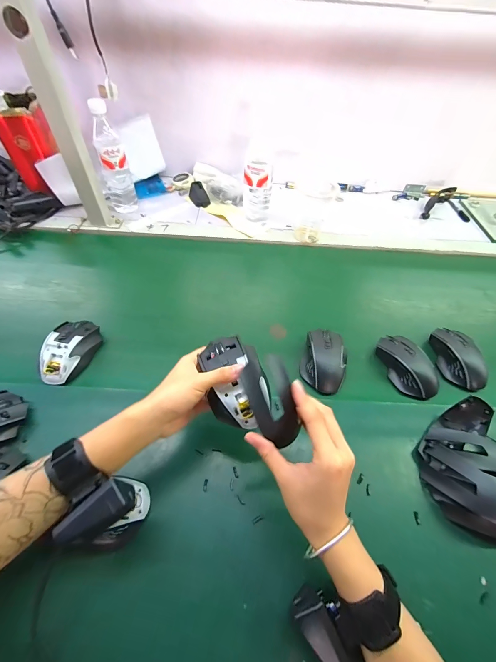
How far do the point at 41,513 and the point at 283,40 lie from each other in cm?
96.9

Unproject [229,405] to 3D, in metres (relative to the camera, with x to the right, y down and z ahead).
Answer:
(-0.021, 0.085, 0.335)

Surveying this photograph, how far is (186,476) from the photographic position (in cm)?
38.5

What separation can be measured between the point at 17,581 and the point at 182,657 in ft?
0.66

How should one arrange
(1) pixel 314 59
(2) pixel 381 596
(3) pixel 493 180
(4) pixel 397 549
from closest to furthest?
(2) pixel 381 596, (4) pixel 397 549, (1) pixel 314 59, (3) pixel 493 180

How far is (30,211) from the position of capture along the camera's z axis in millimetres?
706

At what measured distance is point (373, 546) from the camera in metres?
0.34

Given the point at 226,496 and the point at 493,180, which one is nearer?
the point at 226,496

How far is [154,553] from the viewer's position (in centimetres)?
34.4

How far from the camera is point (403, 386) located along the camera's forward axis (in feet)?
1.58

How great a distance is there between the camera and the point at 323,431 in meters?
0.28

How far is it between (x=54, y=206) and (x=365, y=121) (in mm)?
841

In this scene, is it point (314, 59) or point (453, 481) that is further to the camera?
point (314, 59)

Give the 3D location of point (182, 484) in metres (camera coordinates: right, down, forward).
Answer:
(-0.085, 0.198, 0.380)

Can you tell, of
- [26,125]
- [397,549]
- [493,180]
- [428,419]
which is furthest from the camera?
[493,180]

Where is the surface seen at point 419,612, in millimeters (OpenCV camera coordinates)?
(181, 298, 310)

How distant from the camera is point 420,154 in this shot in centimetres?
81.7

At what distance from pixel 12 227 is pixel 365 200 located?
2.953 feet

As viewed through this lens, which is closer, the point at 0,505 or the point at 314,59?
the point at 0,505

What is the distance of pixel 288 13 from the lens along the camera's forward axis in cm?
64.3

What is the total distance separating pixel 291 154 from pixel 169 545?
37.15 inches

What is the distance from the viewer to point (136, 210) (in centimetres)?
76.7

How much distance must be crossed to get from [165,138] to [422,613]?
3.382 feet
